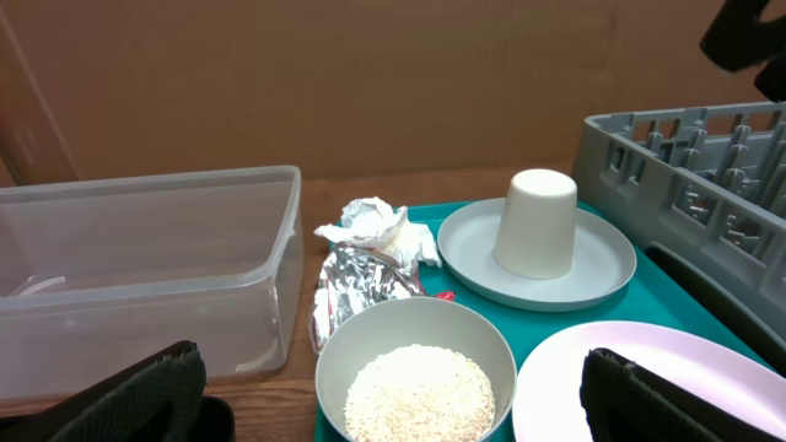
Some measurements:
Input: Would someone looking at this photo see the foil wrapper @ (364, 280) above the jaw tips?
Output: yes
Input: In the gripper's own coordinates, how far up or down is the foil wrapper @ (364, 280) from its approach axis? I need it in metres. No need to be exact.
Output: 0.11 metres down
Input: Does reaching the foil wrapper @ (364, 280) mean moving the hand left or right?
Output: left
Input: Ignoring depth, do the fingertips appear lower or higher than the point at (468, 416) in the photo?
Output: higher
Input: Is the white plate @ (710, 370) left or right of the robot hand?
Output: right
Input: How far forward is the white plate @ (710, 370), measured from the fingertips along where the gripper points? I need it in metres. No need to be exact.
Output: ~0.13 metres
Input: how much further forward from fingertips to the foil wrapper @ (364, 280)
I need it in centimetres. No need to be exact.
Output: ~20 centimetres
